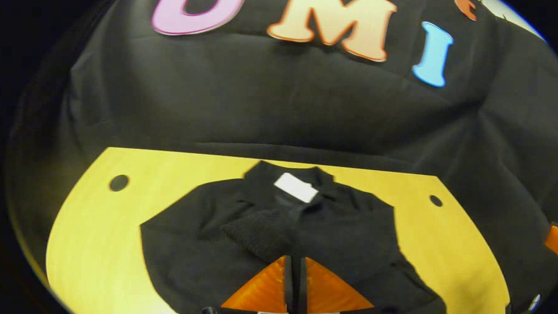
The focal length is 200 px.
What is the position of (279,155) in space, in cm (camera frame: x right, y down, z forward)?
(0.3, -0.6, 62.6)

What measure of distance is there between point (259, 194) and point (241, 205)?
0.047 m

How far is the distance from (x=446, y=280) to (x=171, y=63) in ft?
2.693

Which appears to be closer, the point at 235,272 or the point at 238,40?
the point at 235,272

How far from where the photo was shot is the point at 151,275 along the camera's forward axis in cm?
17.0

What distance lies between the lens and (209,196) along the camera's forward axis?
1.083ft

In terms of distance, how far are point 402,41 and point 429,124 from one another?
363 mm

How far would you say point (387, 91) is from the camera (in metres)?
0.498

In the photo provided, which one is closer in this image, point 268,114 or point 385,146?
point 268,114

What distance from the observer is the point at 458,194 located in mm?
521

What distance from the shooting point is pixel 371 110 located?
0.542m

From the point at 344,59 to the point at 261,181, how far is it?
0.410m

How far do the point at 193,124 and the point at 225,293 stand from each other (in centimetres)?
49.6

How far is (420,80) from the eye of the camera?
463mm

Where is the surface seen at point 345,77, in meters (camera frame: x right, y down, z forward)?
(0.175, -0.252, 0.476)

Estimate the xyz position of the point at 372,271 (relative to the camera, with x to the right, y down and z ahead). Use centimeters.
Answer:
(13.1, 18.5, 21.3)

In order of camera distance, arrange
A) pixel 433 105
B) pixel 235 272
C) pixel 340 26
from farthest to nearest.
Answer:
pixel 433 105
pixel 340 26
pixel 235 272

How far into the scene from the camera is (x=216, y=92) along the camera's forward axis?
0.482 m

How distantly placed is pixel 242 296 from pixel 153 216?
0.271 meters

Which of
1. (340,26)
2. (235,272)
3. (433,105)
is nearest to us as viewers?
(235,272)

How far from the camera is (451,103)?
485mm

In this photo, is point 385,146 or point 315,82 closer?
point 315,82

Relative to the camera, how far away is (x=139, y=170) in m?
0.371
